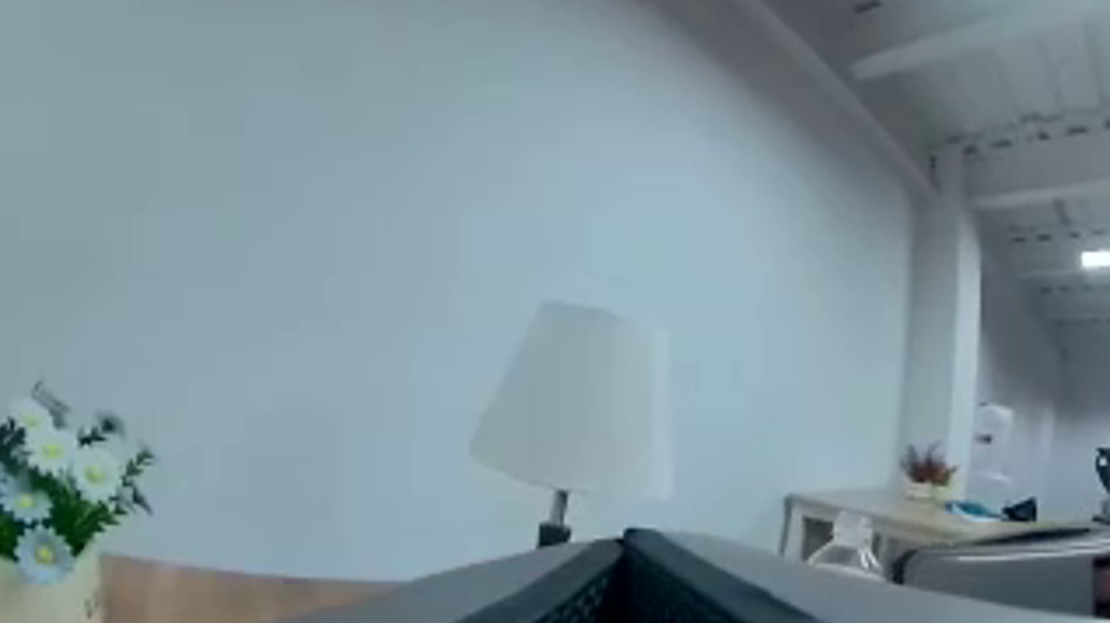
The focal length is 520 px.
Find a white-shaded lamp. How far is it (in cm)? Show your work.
Location: (579, 414)
Edge pixels: (476, 426), (665, 419)
Apparent span = sqrt((665 - 476)^2 + (426 - 419)^2) = 189 px
Physical span: about 18.0 cm
Distance = focal length * physical span / apparent span = 520 * 18.0 / 189 = 49.5 cm
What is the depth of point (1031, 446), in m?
4.051
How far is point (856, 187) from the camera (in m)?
2.349
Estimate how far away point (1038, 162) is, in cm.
266.6
